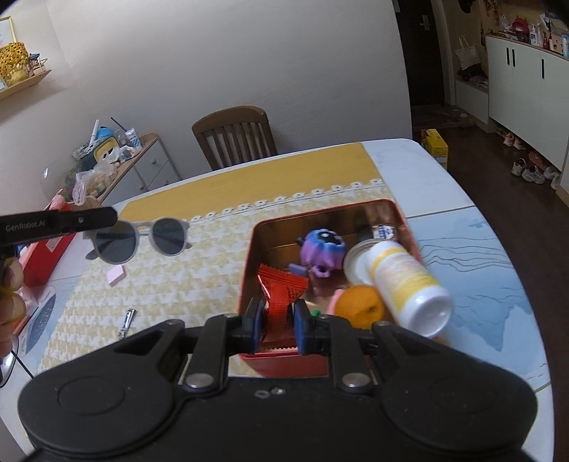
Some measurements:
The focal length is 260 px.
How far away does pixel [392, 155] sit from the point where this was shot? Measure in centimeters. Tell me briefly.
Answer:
Measured from the camera, pixel [392, 155] is 48.8 cm away.
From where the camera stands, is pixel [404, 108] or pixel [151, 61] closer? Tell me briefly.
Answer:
Checking pixel [404, 108] against pixel [151, 61], the one with less depth is pixel [151, 61].
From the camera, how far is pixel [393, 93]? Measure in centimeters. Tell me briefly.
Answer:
The camera is separated from pixel [393, 93] by 104.1 cm.
